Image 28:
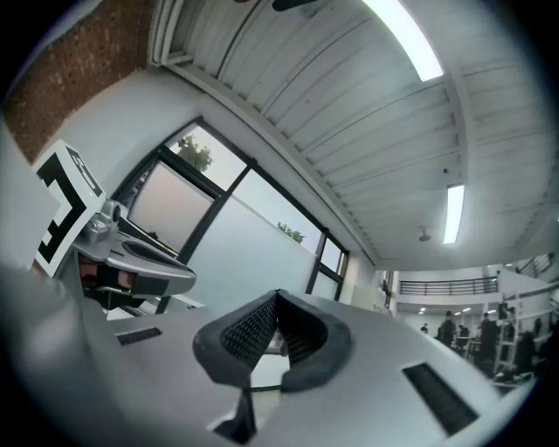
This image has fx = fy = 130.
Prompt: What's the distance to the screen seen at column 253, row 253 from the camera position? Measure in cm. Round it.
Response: 155 centimeters.

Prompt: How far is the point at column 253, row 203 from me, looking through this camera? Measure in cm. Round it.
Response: 166 centimeters.

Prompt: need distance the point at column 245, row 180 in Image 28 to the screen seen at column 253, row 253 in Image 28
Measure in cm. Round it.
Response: 93 centimeters.

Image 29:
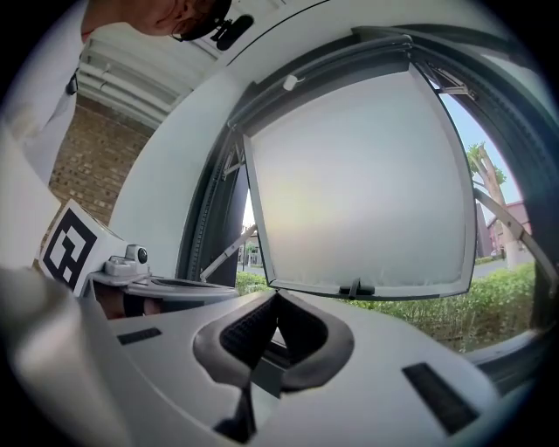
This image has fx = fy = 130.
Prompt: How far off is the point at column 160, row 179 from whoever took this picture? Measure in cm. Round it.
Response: 35 centimeters.

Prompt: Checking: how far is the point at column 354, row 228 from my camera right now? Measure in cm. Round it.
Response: 40 centimeters.

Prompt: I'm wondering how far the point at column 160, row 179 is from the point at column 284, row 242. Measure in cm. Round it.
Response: 53 centimeters.

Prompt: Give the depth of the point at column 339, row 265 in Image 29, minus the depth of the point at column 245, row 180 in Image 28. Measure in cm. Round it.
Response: -120 centimeters.

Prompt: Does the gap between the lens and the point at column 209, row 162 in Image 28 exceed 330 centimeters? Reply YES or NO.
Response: NO.

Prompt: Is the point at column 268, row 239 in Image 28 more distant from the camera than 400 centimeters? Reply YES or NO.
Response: NO.

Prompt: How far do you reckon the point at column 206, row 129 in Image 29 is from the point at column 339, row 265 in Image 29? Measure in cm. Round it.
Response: 81 centimeters.

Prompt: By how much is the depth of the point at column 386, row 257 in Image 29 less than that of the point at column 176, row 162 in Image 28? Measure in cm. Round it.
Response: 75 centimeters.

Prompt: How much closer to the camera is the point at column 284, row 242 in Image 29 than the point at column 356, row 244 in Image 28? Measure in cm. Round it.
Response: 184 centimeters.

